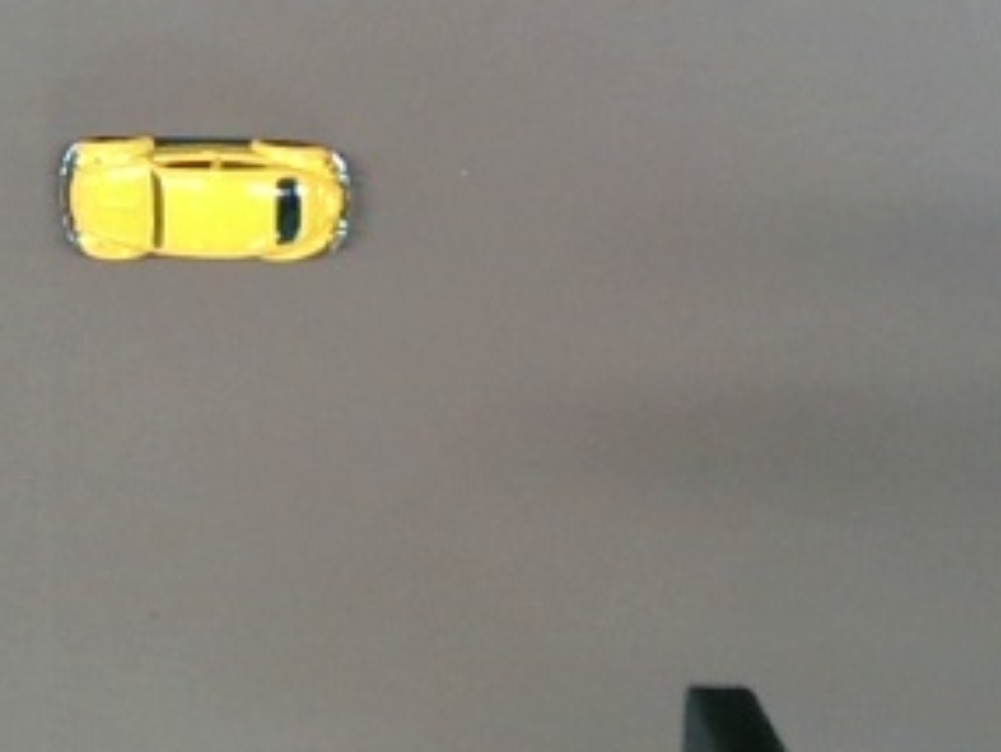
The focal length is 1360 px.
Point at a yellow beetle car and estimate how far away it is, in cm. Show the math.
Location: (141, 197)
Edges: (61, 199), (351, 199)
Span in the image = 351 - 61 = 290 px
True span ≈ 11.1 cm
Depth = focal length * true span / span in the image = 1360 * 11.1 / 290 = 52.1 cm
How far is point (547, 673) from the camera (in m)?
0.585
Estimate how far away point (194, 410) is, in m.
0.557
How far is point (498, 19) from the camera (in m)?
0.522
